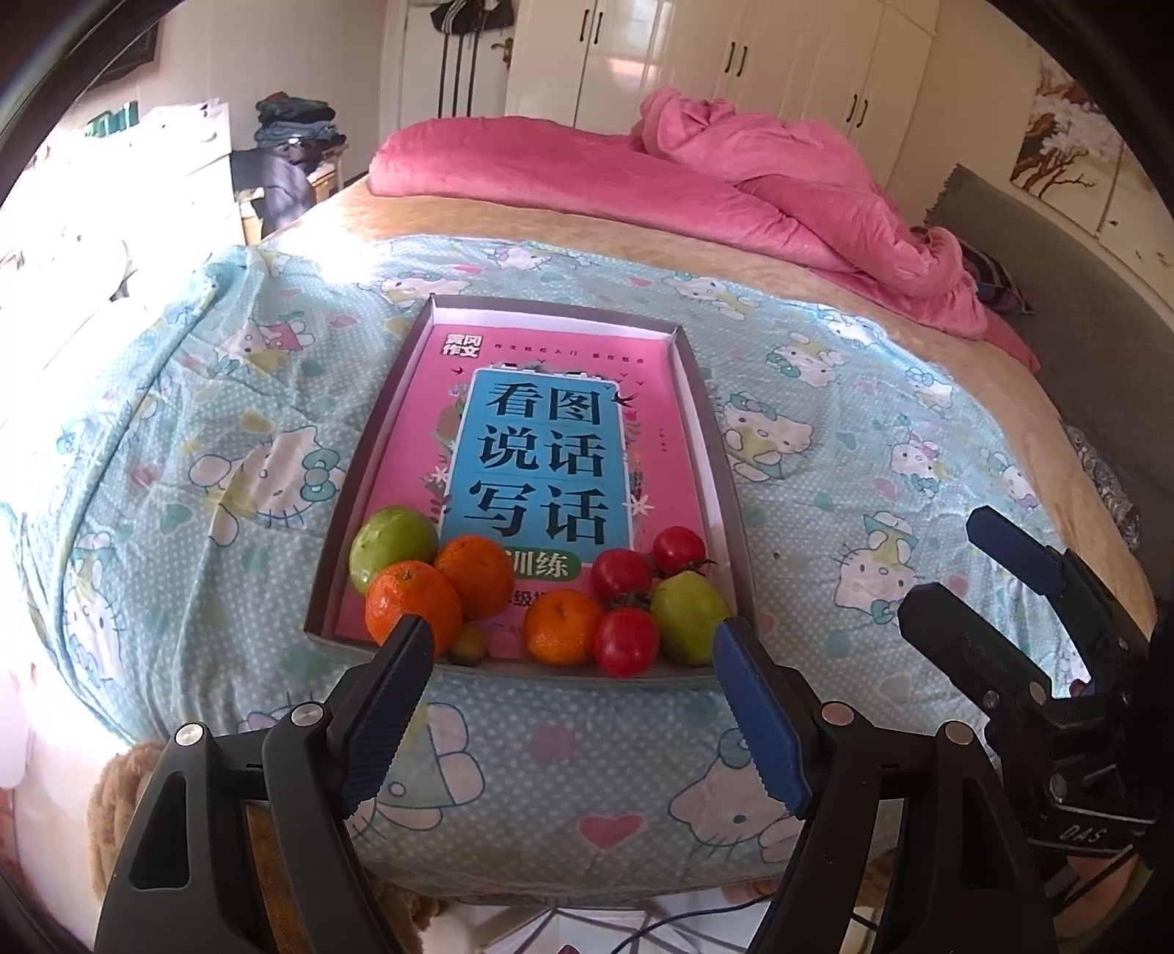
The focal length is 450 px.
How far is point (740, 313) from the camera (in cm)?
50.2
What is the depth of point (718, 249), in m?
0.64
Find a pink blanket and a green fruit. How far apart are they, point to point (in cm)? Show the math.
Pink blanket: at (703, 170), depth ≈ 73.7 cm
Green fruit: at (687, 604), depth ≈ 21.0 cm
Difference in the image plane ≈ 77.4 cm
Depth difference = 73.7 - 21.0 = 52.7 cm
Total distance = sqrt(difference in the image plane^2 + depth difference^2) = sqrt(77.4^2 + 52.7^2) = 93.6 cm
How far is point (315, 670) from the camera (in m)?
0.19
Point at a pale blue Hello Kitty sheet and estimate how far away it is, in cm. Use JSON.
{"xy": [637, 800], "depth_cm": 18.5}
